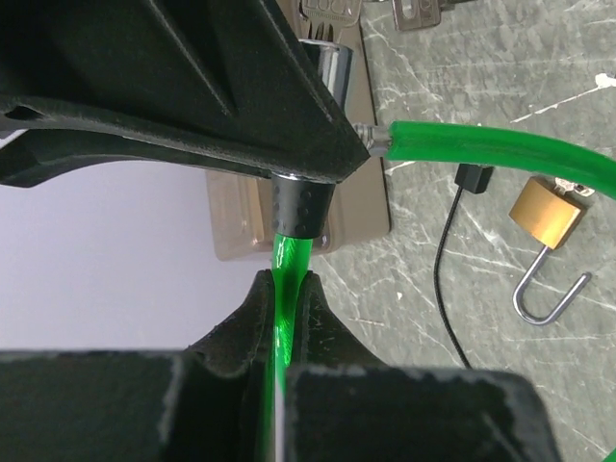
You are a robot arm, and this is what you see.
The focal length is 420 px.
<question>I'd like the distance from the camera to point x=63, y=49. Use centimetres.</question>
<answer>~9.8 centimetres</answer>
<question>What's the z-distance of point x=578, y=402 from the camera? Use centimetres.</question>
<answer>~37.9 centimetres</answer>
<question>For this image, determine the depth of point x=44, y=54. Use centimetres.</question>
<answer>~9.7 centimetres</answer>
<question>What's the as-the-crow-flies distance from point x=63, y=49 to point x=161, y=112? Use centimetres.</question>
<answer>~2.6 centimetres</answer>
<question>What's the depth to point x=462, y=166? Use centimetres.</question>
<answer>~45.1 centimetres</answer>
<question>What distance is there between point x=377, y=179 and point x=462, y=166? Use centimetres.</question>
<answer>~15.8 centimetres</answer>
